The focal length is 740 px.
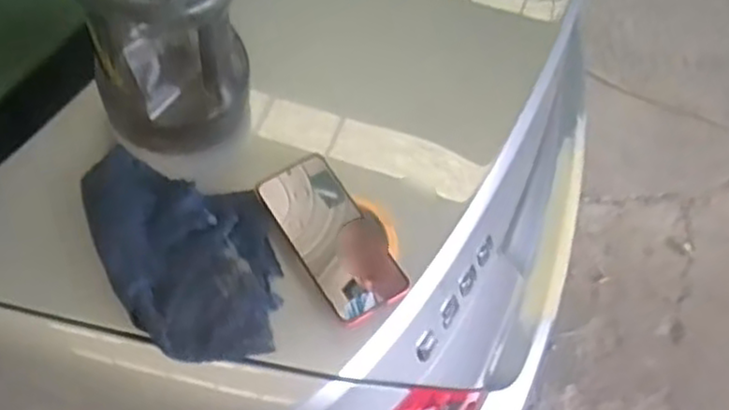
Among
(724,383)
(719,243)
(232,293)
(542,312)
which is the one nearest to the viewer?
(232,293)

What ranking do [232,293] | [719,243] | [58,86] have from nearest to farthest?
1. [232,293]
2. [58,86]
3. [719,243]

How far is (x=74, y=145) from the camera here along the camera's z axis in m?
0.74

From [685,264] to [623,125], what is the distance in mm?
460

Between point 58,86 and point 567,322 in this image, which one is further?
point 567,322

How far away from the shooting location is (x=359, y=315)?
647 millimetres

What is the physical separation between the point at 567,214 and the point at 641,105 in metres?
1.07

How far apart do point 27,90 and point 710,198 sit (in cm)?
164.9

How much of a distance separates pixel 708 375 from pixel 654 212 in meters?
0.42

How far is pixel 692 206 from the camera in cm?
186.4

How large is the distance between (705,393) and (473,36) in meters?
1.03

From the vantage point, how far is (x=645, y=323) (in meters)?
1.70

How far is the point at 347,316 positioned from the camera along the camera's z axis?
644 mm

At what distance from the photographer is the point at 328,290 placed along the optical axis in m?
0.65

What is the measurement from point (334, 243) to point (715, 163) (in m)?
1.65

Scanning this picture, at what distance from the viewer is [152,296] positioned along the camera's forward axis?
2.052 ft

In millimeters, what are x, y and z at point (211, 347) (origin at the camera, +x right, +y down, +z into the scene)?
(-131, 122, 622)

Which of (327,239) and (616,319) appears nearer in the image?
(327,239)

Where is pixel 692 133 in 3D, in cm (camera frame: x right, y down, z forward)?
(90.9, -19.7, 210.1)

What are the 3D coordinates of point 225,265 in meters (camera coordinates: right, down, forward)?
(-0.125, 0.054, 0.653)

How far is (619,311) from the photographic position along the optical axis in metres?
1.71

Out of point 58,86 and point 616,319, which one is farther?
point 616,319

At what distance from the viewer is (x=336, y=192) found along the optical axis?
691 millimetres
